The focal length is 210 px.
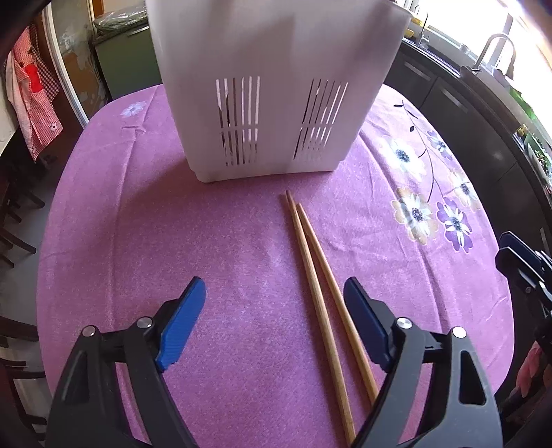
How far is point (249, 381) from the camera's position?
0.111m

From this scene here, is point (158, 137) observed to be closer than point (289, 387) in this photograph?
No

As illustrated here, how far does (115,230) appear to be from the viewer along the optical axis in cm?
14.7

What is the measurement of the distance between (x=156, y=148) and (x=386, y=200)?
240mm

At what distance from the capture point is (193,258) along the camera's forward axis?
5.72 inches

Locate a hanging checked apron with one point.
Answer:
(35, 96)

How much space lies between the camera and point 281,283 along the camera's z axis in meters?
0.143

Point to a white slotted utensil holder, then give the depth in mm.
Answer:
(272, 96), 106 mm

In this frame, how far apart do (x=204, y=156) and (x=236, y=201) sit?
0.045m

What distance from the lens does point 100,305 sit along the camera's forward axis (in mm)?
119

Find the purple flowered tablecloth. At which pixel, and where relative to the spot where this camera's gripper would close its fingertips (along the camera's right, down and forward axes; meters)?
(214, 241), offset (-0.043, -0.023, 0.022)

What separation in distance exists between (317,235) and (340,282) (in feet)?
0.131

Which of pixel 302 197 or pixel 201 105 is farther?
pixel 302 197

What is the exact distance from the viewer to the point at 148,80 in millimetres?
1058

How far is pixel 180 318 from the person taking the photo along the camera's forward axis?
7.8 cm

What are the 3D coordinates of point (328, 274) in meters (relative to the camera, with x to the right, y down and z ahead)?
(0.039, 0.035, 0.144)

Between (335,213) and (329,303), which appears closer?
(329,303)

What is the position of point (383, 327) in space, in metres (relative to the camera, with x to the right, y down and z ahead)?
(0.045, 0.042, 0.071)

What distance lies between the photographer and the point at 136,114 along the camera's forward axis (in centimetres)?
22.0

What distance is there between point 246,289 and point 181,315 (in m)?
0.064
